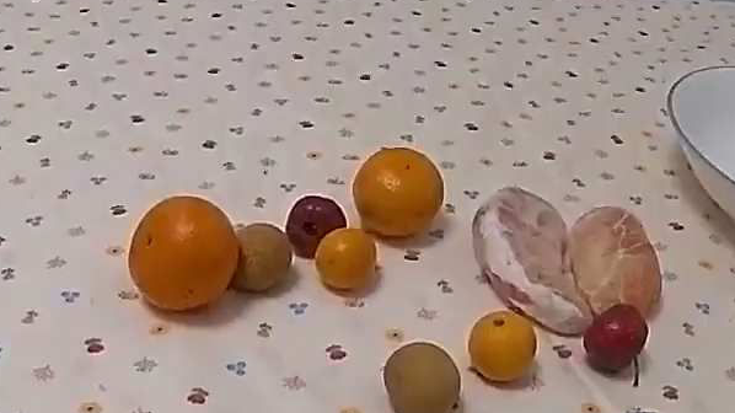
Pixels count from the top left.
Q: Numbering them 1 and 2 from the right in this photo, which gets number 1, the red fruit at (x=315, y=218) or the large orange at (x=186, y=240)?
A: the red fruit
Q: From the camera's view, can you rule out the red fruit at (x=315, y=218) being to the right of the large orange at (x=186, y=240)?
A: no
